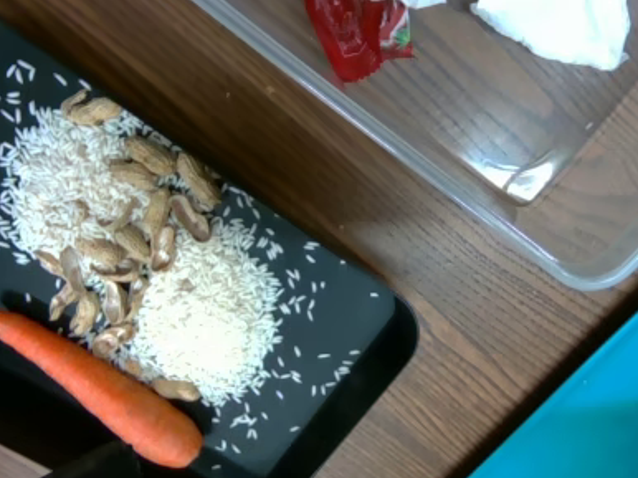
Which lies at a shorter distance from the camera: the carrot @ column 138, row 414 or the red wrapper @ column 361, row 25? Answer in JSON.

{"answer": "red wrapper"}

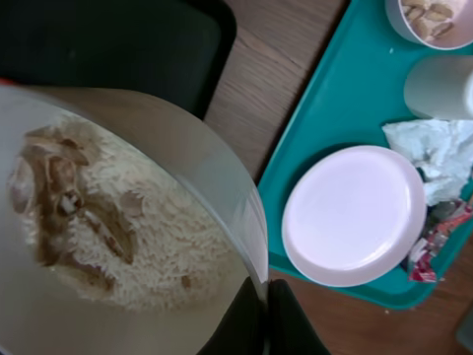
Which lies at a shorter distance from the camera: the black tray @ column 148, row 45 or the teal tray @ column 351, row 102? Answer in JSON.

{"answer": "black tray"}

